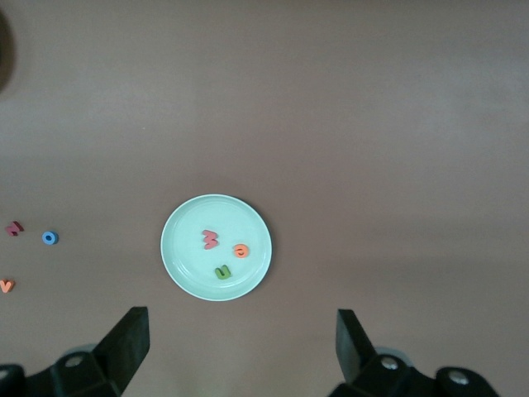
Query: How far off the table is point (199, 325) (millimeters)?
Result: 0 mm.
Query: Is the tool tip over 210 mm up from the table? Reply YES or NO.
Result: YES.
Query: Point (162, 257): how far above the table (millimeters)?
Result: 29 mm.
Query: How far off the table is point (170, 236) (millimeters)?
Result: 15 mm.
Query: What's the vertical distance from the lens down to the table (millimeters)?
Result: 568 mm.
